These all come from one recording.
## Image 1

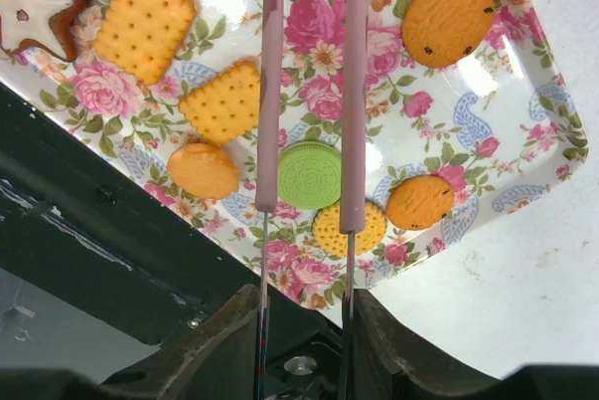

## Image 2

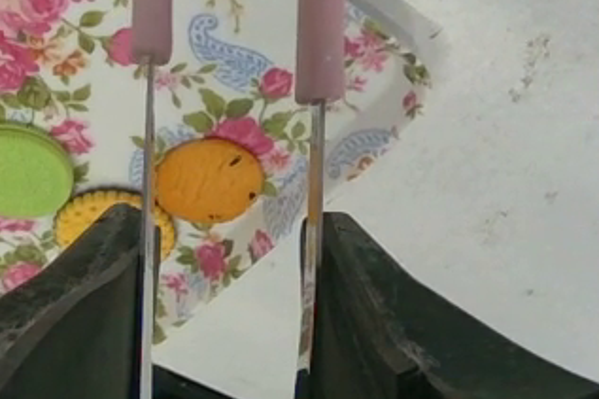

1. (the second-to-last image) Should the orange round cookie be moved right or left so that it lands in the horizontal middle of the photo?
Left
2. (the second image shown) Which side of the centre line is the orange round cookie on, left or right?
Left
